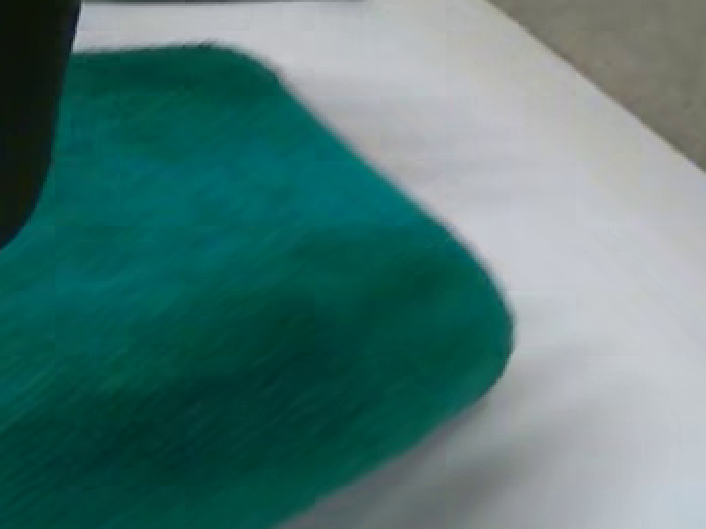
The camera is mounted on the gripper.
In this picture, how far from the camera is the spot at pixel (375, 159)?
40.3 centimetres.
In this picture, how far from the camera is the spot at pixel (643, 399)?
33.5 centimetres.
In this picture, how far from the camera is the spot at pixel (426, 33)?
59.2 centimetres.
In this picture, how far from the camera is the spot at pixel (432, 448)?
27.0 centimetres.
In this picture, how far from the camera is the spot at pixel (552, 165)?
49.2 centimetres.
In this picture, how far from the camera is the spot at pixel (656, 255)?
45.6 centimetres.
